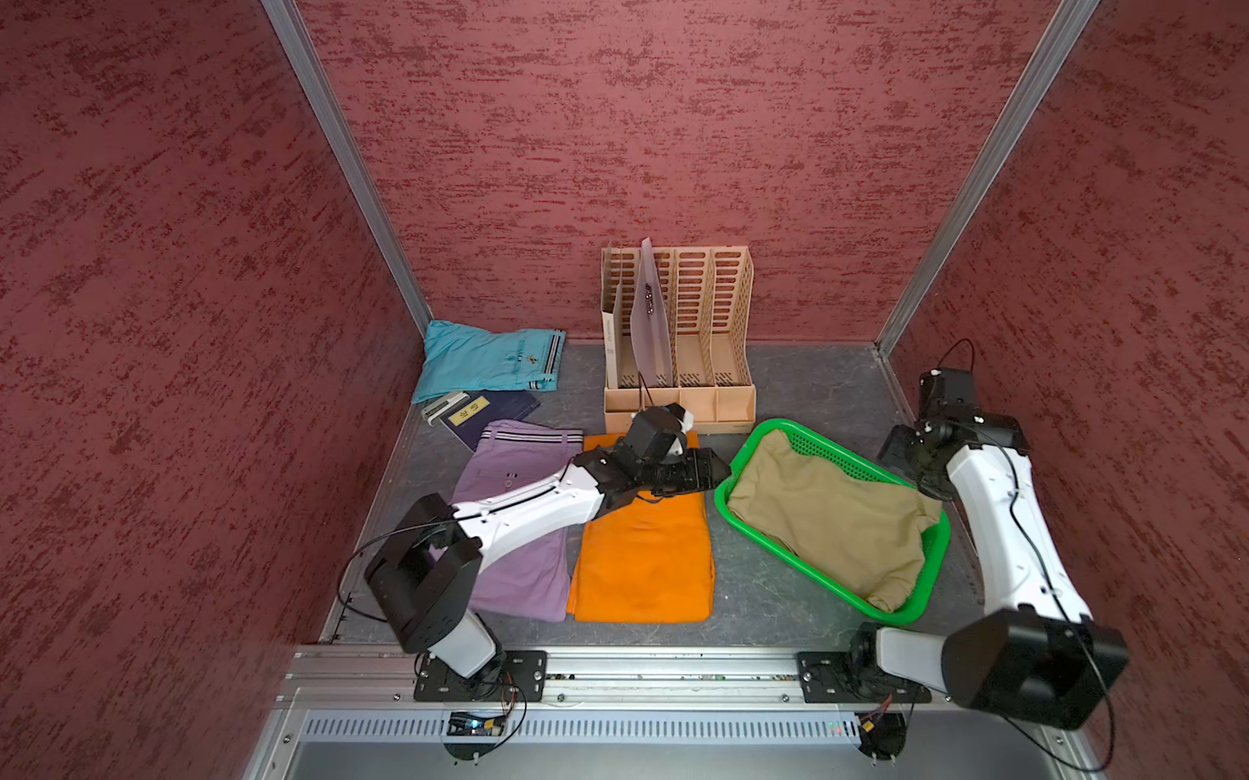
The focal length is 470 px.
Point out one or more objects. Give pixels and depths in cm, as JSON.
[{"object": "folded teal shirt", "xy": [458, 359], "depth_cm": 115.5}, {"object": "dark blue book", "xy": [468, 424], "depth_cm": 105.3}, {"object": "lilac paper folder", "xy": [652, 346], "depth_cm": 120.1}, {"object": "cardboard sheet in organizer", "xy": [611, 320], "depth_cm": 86.4}]
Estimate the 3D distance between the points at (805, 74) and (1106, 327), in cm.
59.7
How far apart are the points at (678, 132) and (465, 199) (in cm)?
44.8
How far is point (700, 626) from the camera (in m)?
0.810
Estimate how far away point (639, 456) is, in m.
0.638
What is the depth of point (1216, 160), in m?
0.555
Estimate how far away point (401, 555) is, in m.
0.459
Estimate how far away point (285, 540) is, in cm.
75.0
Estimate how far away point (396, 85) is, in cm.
79.7
